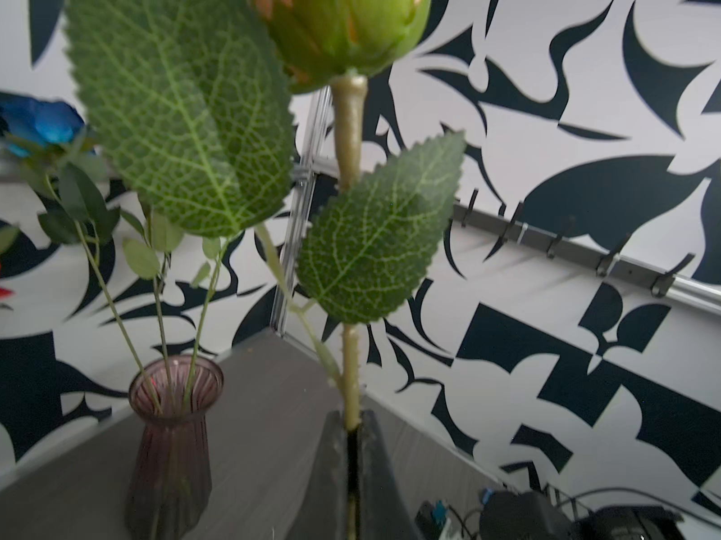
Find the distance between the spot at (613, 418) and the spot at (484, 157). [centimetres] 51.2
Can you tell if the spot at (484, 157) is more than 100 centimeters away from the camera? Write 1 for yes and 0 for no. 0
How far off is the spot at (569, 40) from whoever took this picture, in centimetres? 49.6
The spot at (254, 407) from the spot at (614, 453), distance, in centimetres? 69.1
